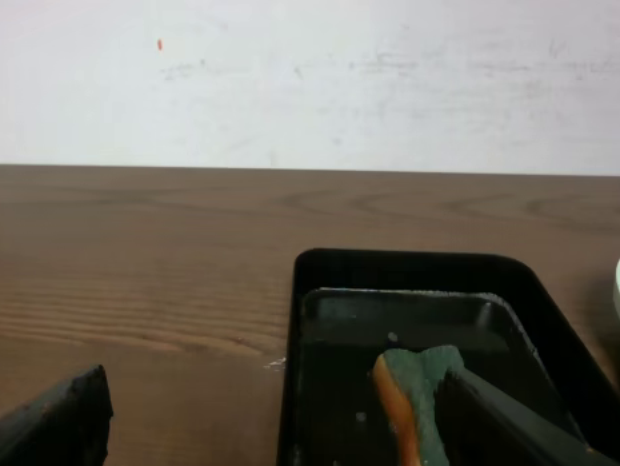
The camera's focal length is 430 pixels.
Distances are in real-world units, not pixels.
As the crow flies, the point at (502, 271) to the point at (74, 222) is 0.44 m.
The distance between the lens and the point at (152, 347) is 0.32 m.
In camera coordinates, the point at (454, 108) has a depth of 0.56 m.
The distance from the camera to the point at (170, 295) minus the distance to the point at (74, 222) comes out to -0.11 m.
